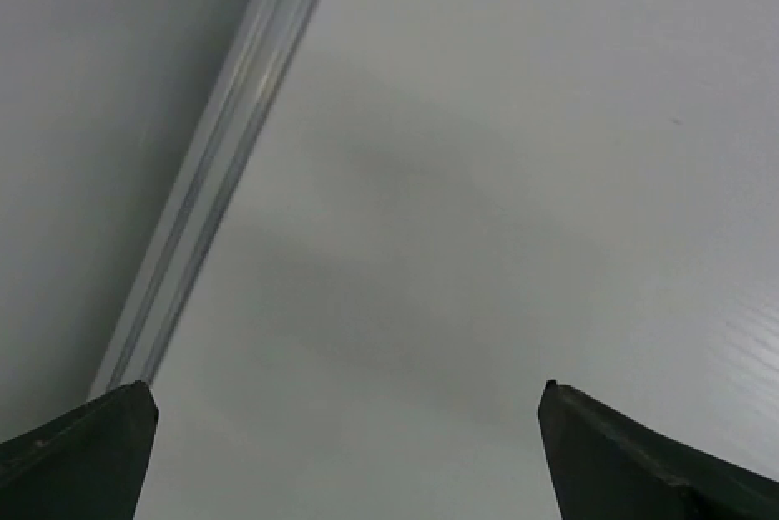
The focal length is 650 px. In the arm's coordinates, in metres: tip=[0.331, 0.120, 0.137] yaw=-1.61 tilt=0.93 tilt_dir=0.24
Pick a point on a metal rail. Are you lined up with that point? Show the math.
Metal rail: pixel (226, 166)
Going straight down, the gripper lands at: (465, 363)
Gap right in the picture ~ -0.123 m
Gap up in the picture ~ 0.097 m
Picture right, in the arm's axes = (cos(yaw), sin(yaw)) = (cos(-1.61), sin(-1.61)) = (-0.039, -0.999)
Picture up, in the arm's axes = (-sin(yaw), cos(yaw)) = (0.999, -0.039)
Move = gap right * picture right + gap up * picture up = -0.123 * (-0.039, -0.999) + 0.097 * (0.999, -0.039) = (0.102, 0.119) m
Target = tip + move = (0.331, 0.120) + (0.102, 0.119) = (0.433, 0.239) m
Length of the move = sqrt(0.102**2 + 0.119**2) = 0.157 m
Lined up (within 0.02 m)? 0.157 >= 0.02, so no
